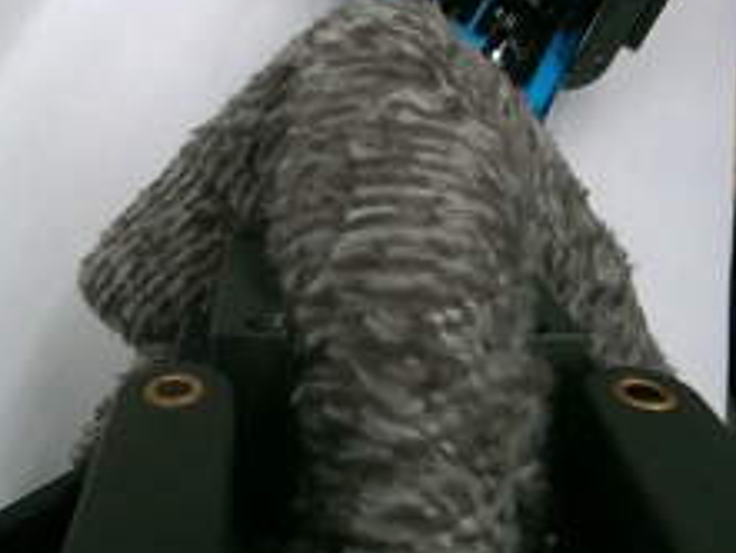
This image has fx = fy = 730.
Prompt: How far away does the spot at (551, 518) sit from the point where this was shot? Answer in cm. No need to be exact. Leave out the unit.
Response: 7

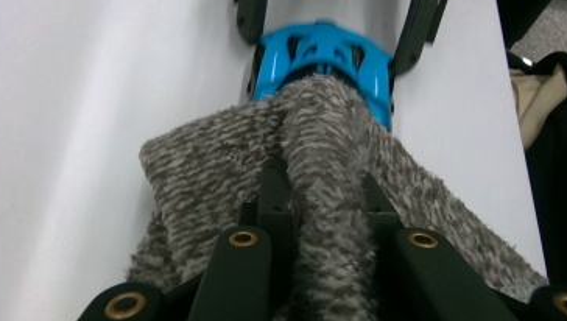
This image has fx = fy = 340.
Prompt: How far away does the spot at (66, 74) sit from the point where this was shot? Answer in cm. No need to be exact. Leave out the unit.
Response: 17

